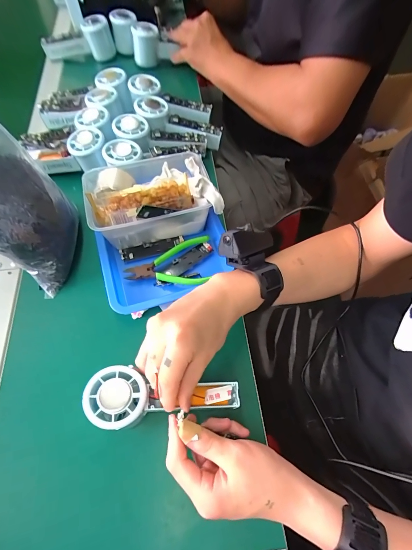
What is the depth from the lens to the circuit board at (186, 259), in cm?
38.5
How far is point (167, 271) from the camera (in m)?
0.37
